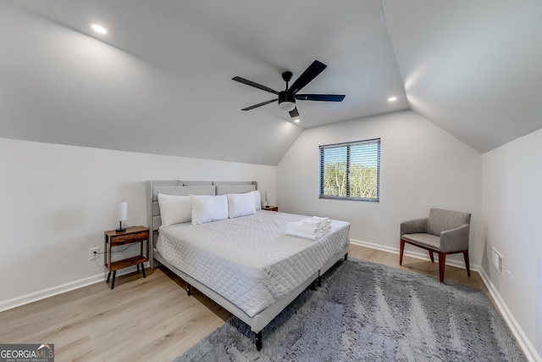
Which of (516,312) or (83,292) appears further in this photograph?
(83,292)

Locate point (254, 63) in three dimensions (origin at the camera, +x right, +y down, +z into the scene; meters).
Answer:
(-0.17, -1.24, 2.13)

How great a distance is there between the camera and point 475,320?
1.90 m

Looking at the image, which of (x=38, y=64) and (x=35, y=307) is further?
(x=35, y=307)

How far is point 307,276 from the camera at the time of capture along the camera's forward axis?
208cm

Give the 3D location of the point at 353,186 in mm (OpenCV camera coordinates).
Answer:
(1702, 122, 4156)

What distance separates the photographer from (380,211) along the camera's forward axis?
376 cm

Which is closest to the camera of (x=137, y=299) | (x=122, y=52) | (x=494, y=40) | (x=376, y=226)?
(x=494, y=40)

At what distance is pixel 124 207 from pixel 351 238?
394 centimetres

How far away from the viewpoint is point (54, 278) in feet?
7.70

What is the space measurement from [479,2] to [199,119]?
2.95 meters

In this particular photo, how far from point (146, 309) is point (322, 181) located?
12.3ft

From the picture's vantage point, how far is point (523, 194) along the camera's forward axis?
69.6 inches

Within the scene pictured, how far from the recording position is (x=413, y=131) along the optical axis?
11.2 feet

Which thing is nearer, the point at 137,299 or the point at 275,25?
the point at 275,25

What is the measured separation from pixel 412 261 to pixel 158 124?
4.36 metres

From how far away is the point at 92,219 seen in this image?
8.54 feet

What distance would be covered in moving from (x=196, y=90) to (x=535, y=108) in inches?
121

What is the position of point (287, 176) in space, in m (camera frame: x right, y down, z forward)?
(0.42, -0.11, 5.15)

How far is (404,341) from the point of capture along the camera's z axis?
167 cm

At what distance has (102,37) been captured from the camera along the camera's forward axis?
1737 millimetres

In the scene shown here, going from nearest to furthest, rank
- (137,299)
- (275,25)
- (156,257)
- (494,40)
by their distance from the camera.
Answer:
(494,40) → (275,25) → (137,299) → (156,257)

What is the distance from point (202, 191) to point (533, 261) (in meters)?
3.88
